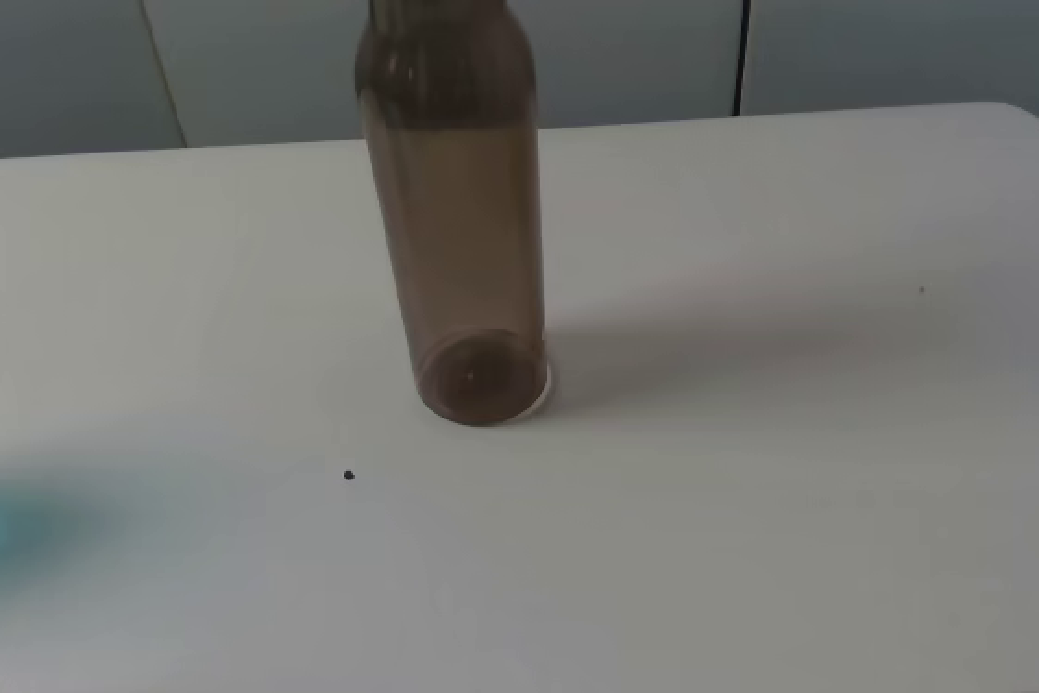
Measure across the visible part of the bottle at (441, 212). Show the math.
Physical size ≈ 6.0 cm
Endpoints: (382, 215), (539, 208)
Size in pixels = √((539 - 382)² + (215 - 208)²) = 157 px
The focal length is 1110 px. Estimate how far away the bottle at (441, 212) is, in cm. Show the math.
Depth = focal length × physical size / size in pixels = 1110 × 6.0 / 157 = 42.4 cm
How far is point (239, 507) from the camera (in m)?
0.48
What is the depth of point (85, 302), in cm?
57.6
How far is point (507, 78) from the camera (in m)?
0.38
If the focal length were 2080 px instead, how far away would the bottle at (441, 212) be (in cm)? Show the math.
Depth = focal length × physical size / size in pixels = 2080 × 6.0 / 157 = 79.5 cm
